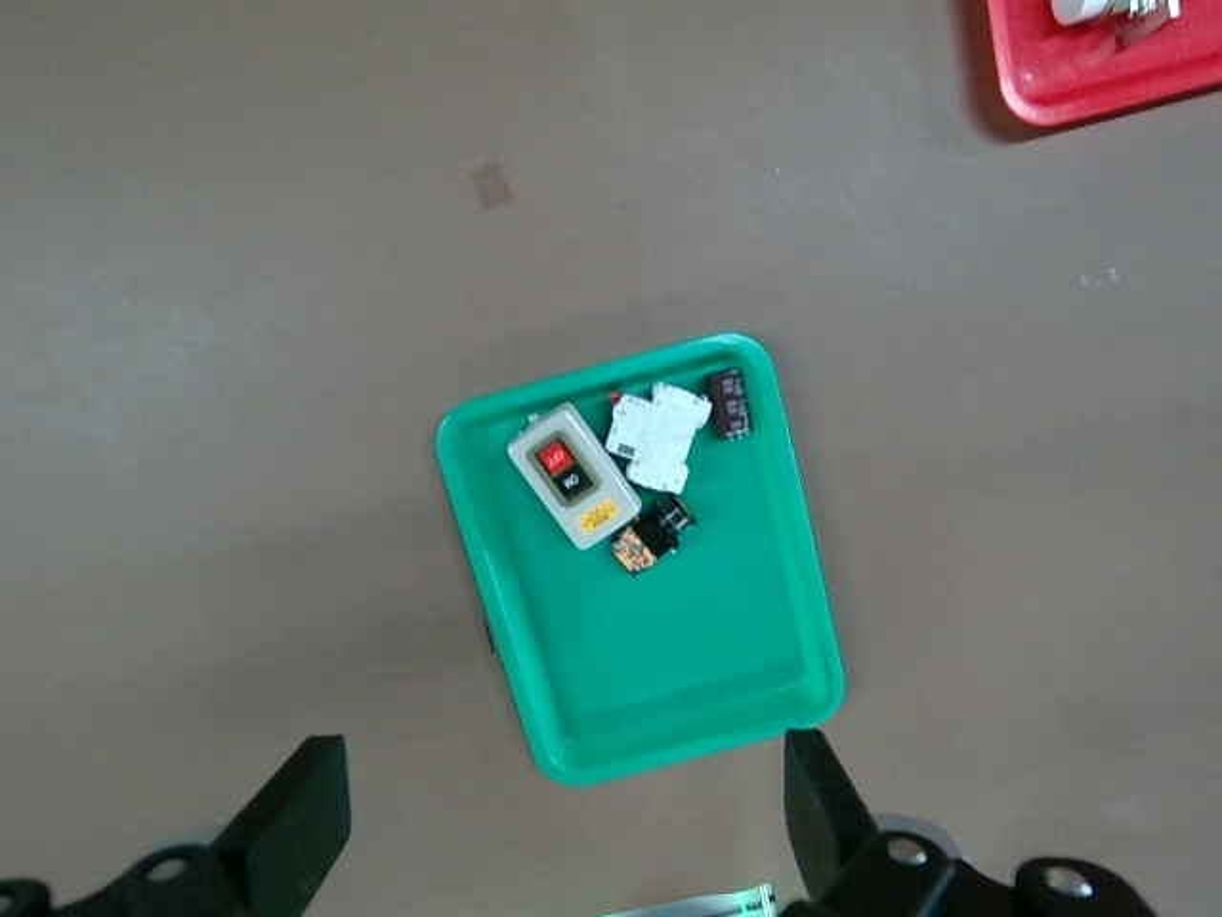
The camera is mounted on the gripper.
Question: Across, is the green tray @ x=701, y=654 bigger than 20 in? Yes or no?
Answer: no

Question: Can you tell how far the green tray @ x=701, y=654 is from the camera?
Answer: The camera is 24.4 in from the green tray @ x=701, y=654.

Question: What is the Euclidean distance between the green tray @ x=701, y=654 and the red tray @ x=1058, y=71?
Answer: Somewhere around 20.6 in.

